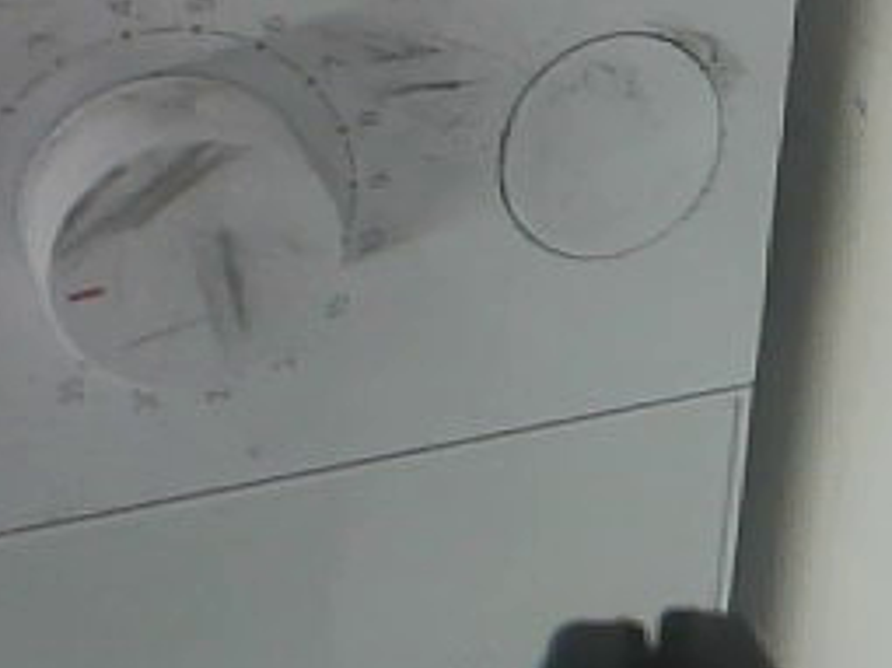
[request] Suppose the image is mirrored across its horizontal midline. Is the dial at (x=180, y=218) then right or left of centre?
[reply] Left.
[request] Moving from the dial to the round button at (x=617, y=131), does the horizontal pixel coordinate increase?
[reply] Yes.
